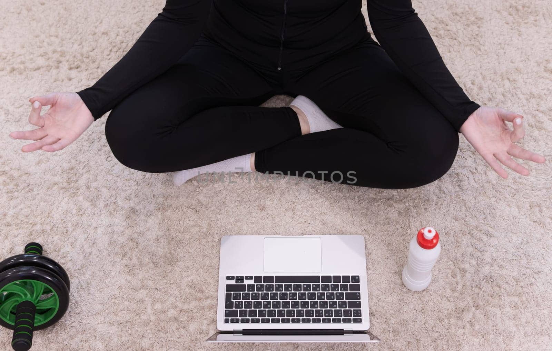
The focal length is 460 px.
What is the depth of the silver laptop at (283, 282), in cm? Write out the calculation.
Opposite edges: (207, 339), (378, 339)
True size ≈ 39.0 cm
Apparent size = 378 - 207 = 171 px
Depth = focal length × true size / apparent size = 460 × 39.0 / 171 = 104.9 cm
